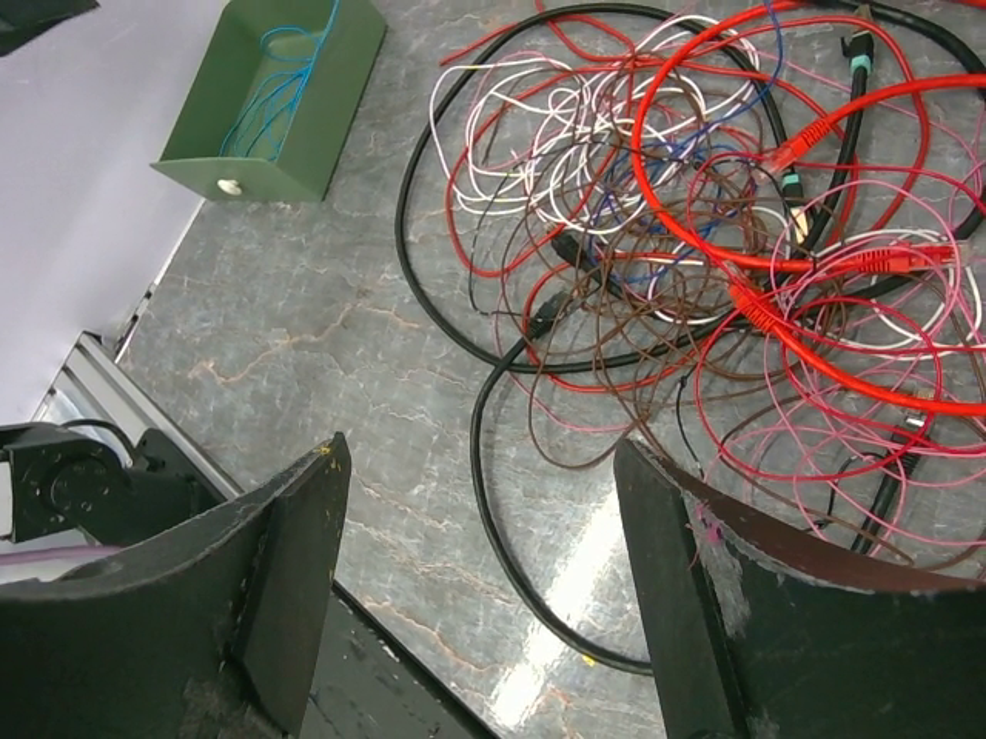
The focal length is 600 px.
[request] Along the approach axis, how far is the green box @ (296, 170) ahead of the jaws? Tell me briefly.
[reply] Looks like 14.8 in.
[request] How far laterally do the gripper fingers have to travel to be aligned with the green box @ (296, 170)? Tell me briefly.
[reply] I'd say 6.2 in to the left.
